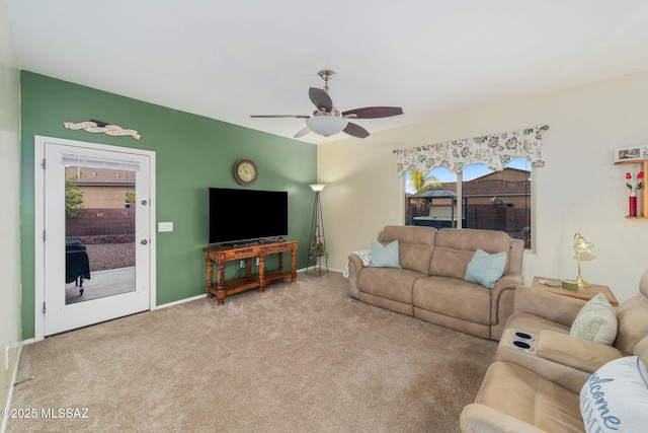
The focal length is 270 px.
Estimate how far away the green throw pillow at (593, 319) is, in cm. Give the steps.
Endpoints: (602, 293), (589, 341)
True span: about 28.6 cm
Span in the image = sqrt((602 - 589)^2 + (341 - 293)^2) = 50 px
Distance = focal length * true span / span in the image = 270 * 28.6 / 50 = 154.4 cm
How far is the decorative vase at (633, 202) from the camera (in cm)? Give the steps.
Endpoints: (633, 191), (633, 216)
True span: about 25.0 cm
Span in the image = 216 - 191 = 25 px
Distance = focal length * true span / span in the image = 270 * 25.0 / 25 = 270.0 cm
